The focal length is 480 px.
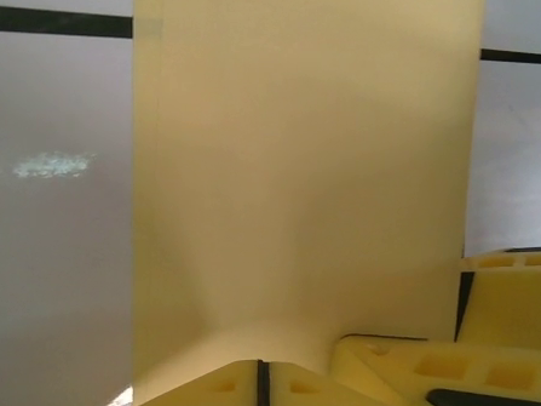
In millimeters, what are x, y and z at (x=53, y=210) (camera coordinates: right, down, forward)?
(-38, 1, 83)

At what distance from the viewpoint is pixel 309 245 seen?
123 millimetres

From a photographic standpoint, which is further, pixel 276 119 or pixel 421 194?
pixel 421 194

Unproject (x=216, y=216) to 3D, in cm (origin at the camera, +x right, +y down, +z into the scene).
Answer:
(-1.2, 0.3, 10.4)

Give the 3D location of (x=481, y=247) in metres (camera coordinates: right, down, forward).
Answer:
(0.079, 0.017, 0.182)

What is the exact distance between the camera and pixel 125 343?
0.09 metres

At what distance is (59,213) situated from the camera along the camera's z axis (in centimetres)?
8.3

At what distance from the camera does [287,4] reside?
0.363 feet

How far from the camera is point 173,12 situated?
0.307ft

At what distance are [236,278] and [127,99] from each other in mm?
46

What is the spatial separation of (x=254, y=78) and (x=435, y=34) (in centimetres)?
6.9

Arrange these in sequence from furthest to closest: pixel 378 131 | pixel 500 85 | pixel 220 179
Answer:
pixel 500 85
pixel 378 131
pixel 220 179

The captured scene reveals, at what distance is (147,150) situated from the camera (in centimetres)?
9.3

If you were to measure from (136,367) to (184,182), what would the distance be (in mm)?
39

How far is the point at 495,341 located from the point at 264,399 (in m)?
0.09

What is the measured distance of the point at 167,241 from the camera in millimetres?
97

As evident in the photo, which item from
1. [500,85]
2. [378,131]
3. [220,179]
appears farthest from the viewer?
[500,85]

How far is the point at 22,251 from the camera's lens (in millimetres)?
80

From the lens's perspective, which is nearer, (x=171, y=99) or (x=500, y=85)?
(x=171, y=99)

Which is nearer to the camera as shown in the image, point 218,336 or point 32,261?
point 32,261

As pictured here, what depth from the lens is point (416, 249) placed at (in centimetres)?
14.8

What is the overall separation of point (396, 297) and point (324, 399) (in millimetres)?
75

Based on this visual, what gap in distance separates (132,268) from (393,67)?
0.09 m
